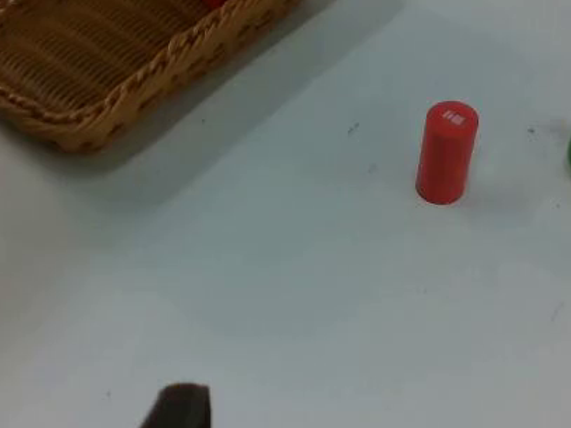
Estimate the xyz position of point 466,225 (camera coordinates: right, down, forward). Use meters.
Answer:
(0.106, 0.007, 0.509)

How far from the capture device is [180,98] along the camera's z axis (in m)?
0.584

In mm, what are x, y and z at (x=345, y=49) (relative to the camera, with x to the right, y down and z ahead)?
(43, -118, 616)

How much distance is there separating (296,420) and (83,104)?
0.259m

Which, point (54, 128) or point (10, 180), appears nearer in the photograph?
point (54, 128)

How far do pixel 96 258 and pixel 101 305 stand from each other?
0.034m

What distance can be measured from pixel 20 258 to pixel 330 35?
0.913 ft

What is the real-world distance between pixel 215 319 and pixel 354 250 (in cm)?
9.1

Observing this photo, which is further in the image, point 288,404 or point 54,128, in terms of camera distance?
point 54,128

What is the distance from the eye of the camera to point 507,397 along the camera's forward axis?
0.435 meters

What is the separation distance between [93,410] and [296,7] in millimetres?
353

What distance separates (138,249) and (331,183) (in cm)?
12.6

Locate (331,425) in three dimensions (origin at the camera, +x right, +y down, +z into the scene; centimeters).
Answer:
(2.3, 10.5, 42.5)

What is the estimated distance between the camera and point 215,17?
54.6 cm

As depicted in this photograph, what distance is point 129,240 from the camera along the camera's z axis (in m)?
0.503

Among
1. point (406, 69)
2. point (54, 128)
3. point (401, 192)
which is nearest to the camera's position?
point (54, 128)

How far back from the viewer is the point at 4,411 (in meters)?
0.431

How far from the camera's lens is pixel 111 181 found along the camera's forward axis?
53.4cm

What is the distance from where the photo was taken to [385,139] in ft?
1.823

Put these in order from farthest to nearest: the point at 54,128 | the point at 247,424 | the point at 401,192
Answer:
the point at 401,192 → the point at 54,128 → the point at 247,424

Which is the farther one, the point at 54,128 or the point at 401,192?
the point at 401,192

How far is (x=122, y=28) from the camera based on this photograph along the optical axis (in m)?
0.613

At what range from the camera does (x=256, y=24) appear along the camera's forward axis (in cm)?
60.1
